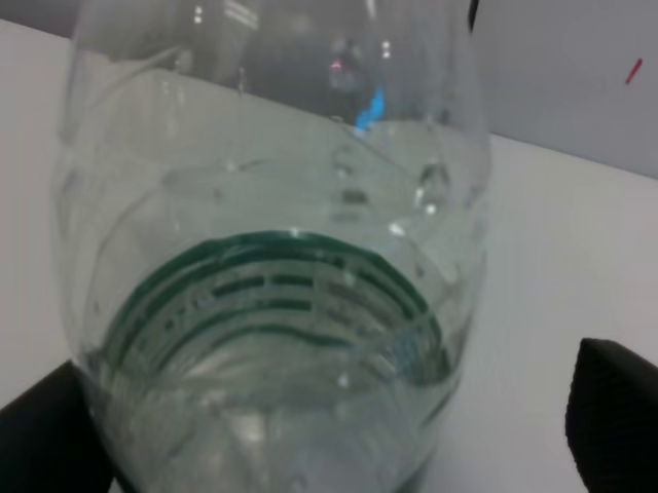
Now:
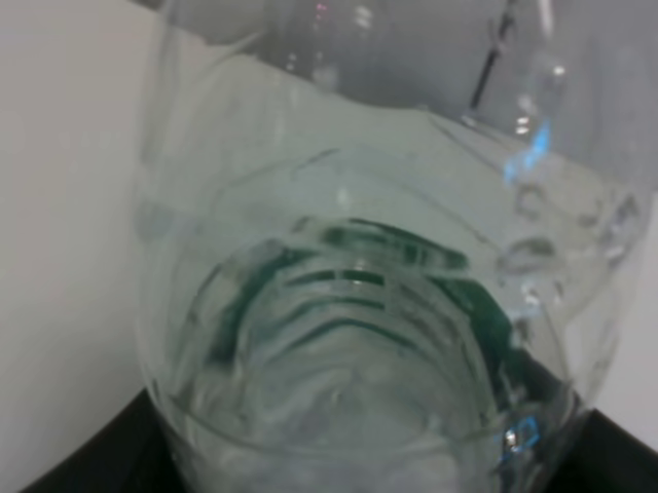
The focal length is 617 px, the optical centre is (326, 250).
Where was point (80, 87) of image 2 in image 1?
[54, 124]
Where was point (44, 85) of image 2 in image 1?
[18, 124]
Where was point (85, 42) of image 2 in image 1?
[58, 86]
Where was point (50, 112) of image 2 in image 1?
[24, 147]
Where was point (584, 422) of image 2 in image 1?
on the gripper
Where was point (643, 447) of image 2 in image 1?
on the gripper
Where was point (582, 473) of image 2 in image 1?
on the gripper
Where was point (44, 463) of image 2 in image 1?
on the gripper
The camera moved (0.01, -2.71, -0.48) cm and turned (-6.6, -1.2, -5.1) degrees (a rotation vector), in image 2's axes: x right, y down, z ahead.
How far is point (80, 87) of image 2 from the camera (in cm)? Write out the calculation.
Match in image 1: (54, 124)
Lens distortion: small
Without the rotation = (54, 124) rotated by (6.6, 1.2, 5.1) degrees = (76, 25)
Disparity in y = 25 - 87 = -62 px
Pixels from centre = 25 - 250 = -225 px
Depth = (focal length × move down - pixels from centre × move ahead) / disparity = (617 × (-2.71) - (-225) × (-0.48)) / (-62) = (-1672.07 - 108) / (-62) = -1780.07 / (-62) = 28.7 cm
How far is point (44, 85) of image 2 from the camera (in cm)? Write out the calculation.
Match in image 1: (18, 124)
Lens distortion: small
Without the rotation = (18, 124) rotated by (6.6, 1.2, 5.1) degrees = (40, 22)
Disparity in y = 22 - 85 = -63 px
Pixels from centre = 22 - 250 = -228 px
Depth = (focal length × move down - pixels from centre × move ahead) / disparity = (617 × (-2.71) - (-228) × (-0.48)) / (-63) = (-1672.07 - 109.44) / (-63) = -1781.51 / (-63) = 28.3 cm
